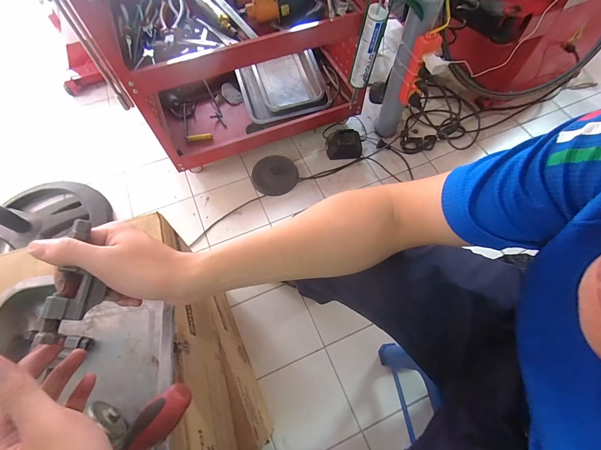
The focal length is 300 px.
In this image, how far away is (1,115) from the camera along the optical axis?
3.492 ft

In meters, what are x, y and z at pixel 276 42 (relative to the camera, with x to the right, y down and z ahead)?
(-0.058, -0.438, 0.717)

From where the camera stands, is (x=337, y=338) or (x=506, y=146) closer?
(x=337, y=338)

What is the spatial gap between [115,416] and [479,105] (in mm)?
1301

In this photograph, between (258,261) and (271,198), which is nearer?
(258,261)

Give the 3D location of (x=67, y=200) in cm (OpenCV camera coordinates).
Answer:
(-70.6, -7.4, 90.7)

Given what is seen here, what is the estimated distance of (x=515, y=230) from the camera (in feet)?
0.853

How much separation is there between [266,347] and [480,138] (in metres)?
0.975

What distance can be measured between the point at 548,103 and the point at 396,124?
0.552 meters

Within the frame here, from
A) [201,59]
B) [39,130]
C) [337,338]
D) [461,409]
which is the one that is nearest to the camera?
[461,409]

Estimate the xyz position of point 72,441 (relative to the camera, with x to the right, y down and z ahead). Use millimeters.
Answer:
(-148, 141, 193)

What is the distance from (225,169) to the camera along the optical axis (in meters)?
1.024

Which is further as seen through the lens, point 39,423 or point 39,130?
point 39,130

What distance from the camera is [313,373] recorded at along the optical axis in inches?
29.67

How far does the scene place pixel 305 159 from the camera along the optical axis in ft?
3.412

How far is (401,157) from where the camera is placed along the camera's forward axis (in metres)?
1.011

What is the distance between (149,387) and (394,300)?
0.312 metres

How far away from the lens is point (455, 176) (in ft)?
0.987

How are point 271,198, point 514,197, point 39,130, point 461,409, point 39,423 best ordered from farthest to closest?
point 39,130 → point 271,198 → point 461,409 → point 514,197 → point 39,423

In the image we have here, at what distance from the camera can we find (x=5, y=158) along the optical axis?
1.111 m

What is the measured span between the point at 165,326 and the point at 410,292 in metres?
0.295

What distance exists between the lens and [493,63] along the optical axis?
911mm

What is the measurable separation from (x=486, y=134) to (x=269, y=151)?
2.486 ft
